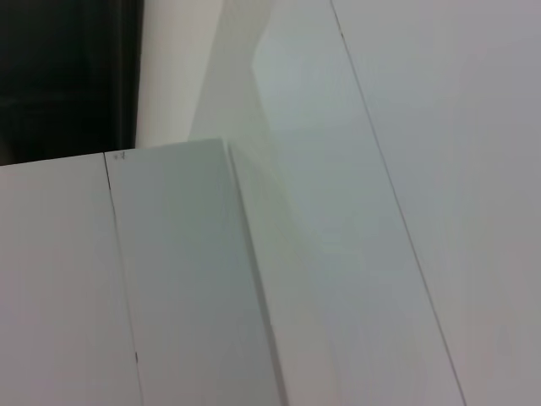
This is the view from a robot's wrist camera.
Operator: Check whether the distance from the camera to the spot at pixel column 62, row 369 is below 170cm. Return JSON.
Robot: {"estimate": true}
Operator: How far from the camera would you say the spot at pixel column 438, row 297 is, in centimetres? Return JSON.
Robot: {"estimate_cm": 63.8}
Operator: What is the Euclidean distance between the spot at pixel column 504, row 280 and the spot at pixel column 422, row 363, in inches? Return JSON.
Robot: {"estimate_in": 8.2}
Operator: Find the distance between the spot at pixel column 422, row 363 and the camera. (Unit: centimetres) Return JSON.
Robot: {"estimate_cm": 69.0}
